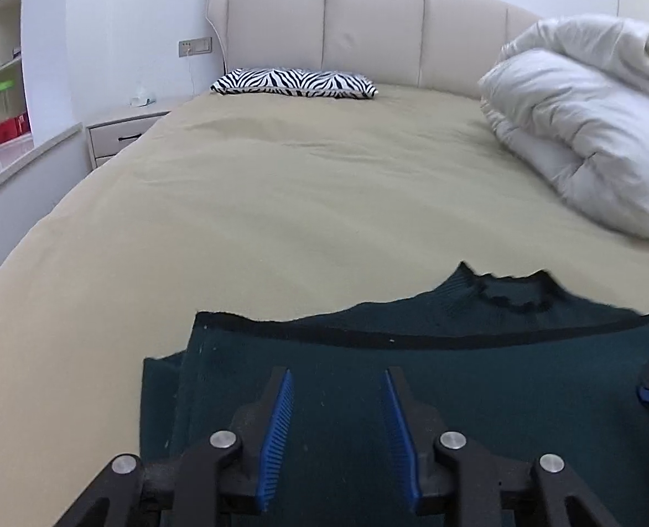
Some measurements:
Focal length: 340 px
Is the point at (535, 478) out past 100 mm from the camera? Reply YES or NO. NO
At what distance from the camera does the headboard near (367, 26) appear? about 1128 mm
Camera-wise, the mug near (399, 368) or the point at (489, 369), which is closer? The camera can't see the mug from here.
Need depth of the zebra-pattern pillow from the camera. about 1005 mm
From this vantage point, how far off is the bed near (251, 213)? about 341 mm
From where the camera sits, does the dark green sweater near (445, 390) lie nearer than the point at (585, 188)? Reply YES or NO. YES
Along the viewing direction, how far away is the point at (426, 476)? about 64 mm
